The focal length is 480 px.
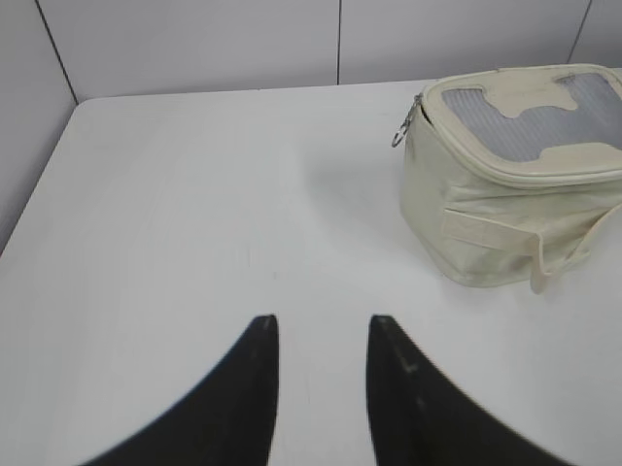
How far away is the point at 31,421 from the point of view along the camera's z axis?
0.301 meters

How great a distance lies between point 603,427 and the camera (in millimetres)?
296

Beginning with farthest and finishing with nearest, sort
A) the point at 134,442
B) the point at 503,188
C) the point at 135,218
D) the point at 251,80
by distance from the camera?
1. the point at 251,80
2. the point at 135,218
3. the point at 503,188
4. the point at 134,442

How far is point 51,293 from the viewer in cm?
37.2

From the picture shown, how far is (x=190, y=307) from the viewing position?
1.183 feet

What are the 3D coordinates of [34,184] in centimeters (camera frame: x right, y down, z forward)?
(-28.2, -3.6, 48.6)

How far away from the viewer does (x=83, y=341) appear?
1.119 feet

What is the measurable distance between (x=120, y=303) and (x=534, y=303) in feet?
1.027

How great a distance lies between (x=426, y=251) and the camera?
397mm

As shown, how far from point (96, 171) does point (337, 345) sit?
1.003 ft

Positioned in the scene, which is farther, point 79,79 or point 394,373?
point 79,79

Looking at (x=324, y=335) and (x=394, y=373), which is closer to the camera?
(x=394, y=373)

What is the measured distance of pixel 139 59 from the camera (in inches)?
22.10

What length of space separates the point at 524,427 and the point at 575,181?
0.154 m

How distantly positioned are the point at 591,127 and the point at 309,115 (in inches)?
12.24

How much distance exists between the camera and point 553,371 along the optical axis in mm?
322

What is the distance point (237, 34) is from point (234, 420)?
1.795ft

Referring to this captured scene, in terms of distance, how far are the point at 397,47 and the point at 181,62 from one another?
0.263 m

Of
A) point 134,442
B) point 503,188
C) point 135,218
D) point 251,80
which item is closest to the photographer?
point 134,442

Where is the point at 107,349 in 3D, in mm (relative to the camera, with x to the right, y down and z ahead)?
(-145, 90, 337)

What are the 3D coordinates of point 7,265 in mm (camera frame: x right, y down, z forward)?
(-250, 37, 393)

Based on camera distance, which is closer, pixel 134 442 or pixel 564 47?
pixel 134 442

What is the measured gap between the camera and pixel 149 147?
19.94 inches
